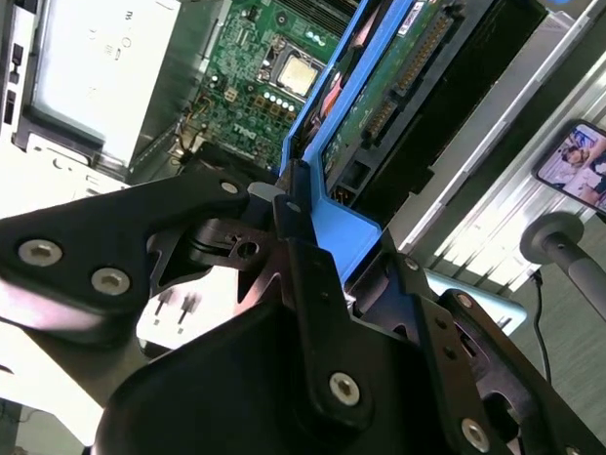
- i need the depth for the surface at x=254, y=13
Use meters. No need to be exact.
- Estimated at 0.37 meters.
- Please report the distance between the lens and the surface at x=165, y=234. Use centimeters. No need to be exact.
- It's about 9 centimeters away.
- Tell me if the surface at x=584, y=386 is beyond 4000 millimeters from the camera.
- No.
